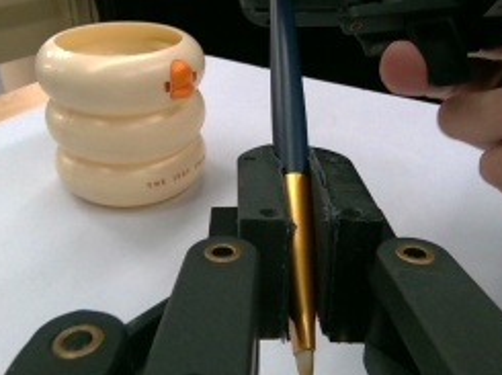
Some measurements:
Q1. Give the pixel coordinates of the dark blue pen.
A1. (287, 117)

